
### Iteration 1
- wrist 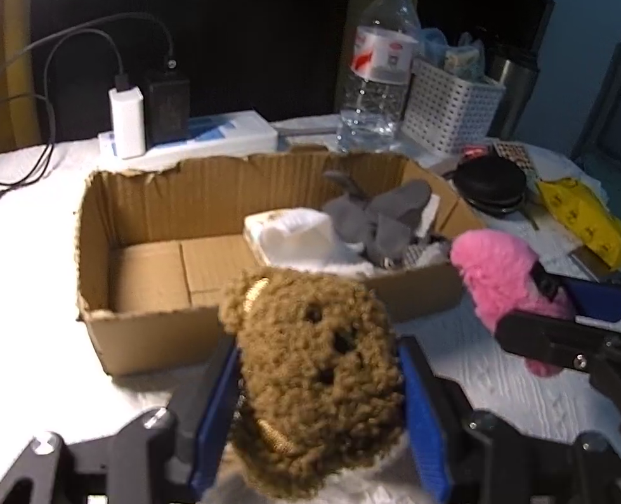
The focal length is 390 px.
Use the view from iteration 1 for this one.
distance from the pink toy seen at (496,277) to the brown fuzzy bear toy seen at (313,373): 0.091 meters

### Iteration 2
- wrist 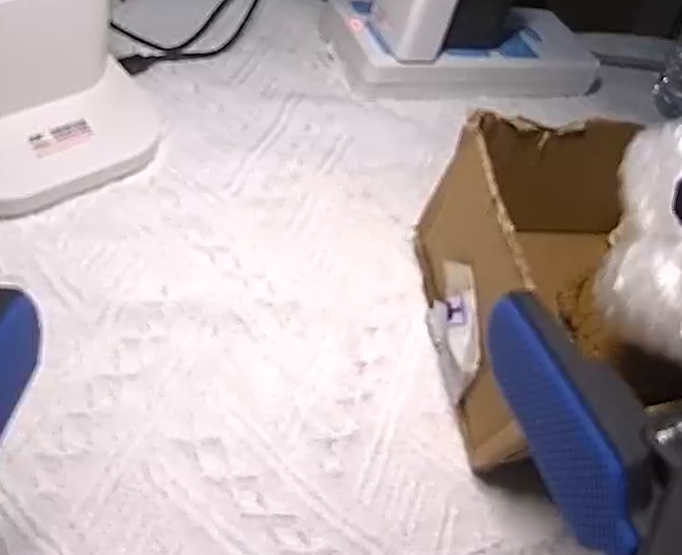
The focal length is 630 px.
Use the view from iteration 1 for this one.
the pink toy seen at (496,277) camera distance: 0.145 meters
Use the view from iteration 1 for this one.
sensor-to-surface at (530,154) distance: 0.483 meters
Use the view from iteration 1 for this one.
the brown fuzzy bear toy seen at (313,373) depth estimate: 0.098 meters
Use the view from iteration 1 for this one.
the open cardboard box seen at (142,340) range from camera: 0.176 meters
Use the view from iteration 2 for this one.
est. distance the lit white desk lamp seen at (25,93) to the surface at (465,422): 0.222 meters
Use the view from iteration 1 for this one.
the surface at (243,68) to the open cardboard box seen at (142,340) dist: 0.859 meters
